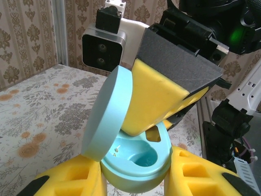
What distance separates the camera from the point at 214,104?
709 millimetres

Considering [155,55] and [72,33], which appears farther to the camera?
[72,33]

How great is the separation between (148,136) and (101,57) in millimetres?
106

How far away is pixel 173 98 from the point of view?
0.268 ft

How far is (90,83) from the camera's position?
2.297 ft

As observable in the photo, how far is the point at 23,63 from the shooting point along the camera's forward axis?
0.664 m

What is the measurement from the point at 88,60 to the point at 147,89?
0.109 m

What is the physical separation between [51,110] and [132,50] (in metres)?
0.450

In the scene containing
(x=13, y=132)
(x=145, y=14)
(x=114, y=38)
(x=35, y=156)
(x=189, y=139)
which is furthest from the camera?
(x=145, y=14)

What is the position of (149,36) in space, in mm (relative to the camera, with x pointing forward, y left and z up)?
(102, -12, 40)

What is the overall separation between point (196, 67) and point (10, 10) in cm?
72.0

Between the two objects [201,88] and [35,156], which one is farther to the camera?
[35,156]

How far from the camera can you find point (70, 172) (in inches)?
2.64

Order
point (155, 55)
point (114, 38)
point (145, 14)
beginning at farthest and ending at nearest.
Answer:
point (145, 14) → point (114, 38) → point (155, 55)

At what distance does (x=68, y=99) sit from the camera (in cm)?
57.9

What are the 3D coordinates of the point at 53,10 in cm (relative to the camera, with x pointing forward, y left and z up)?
(73.1, 36.6, 40.6)

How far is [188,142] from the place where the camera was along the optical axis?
1.596 ft

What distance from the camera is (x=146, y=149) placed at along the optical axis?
83mm

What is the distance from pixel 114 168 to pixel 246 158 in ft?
1.823

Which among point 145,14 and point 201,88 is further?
point 145,14

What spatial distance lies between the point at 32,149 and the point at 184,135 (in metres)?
0.434

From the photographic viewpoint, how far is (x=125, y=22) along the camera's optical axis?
0.504 feet

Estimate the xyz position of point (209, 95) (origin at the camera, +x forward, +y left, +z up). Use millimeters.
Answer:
(747, -364, 12)
